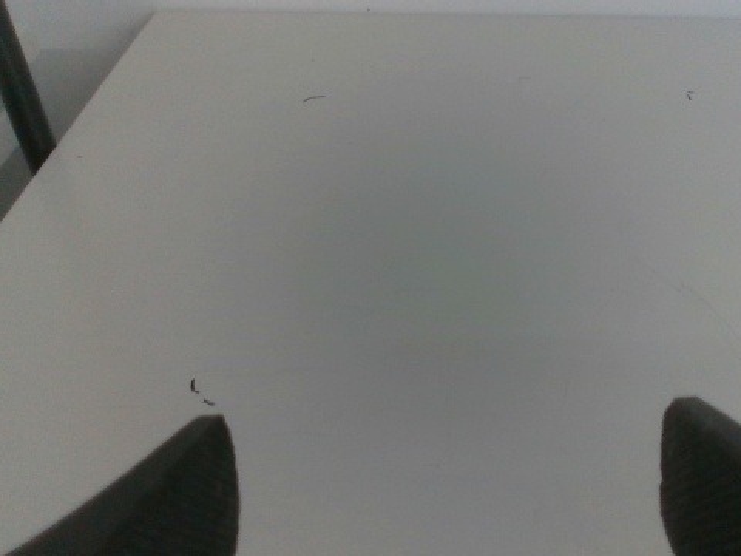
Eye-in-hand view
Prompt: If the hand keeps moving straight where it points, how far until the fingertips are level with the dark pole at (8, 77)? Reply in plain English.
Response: Approximately 0.296 m.

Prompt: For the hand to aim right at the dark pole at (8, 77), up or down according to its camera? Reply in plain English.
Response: Up, in the image.

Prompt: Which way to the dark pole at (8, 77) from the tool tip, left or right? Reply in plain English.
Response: I'd say left.

